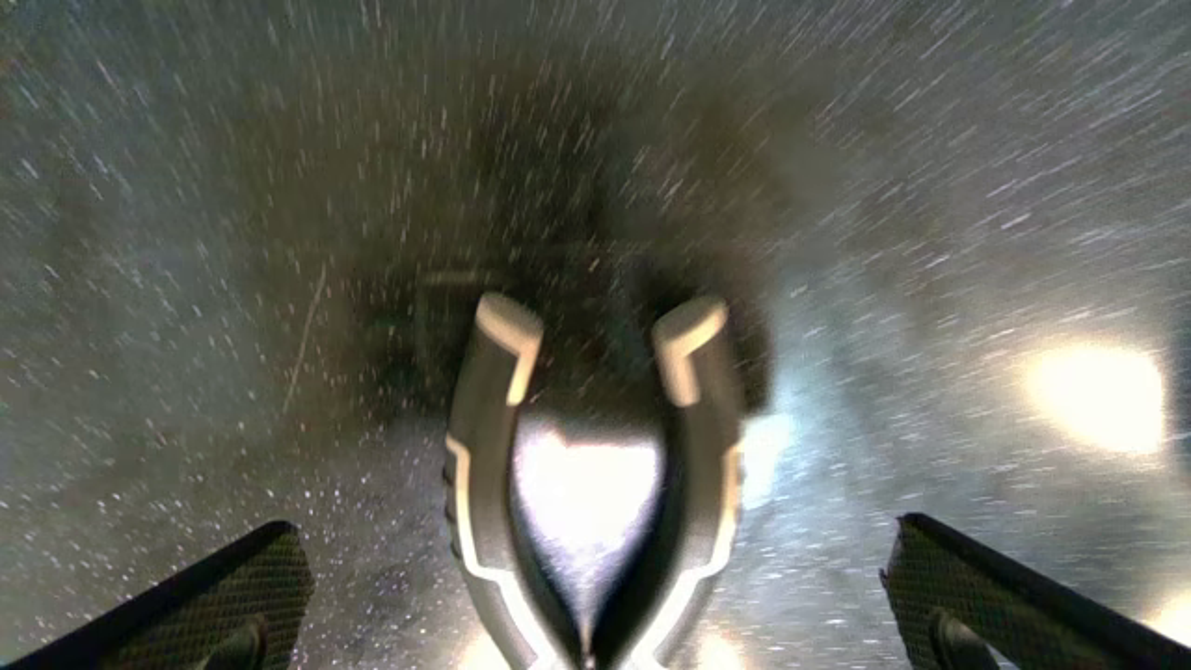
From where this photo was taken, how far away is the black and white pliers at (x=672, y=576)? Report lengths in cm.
12.2
